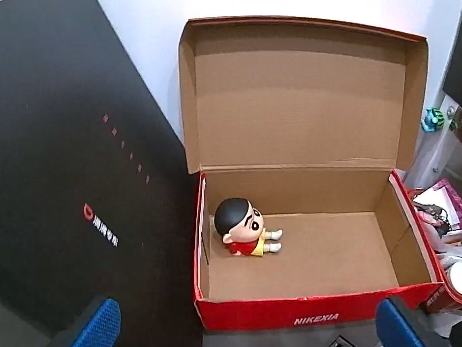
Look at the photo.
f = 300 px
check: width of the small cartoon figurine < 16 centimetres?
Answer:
yep
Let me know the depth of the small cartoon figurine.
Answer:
41.7 centimetres
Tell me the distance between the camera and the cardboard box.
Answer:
40.9 centimetres
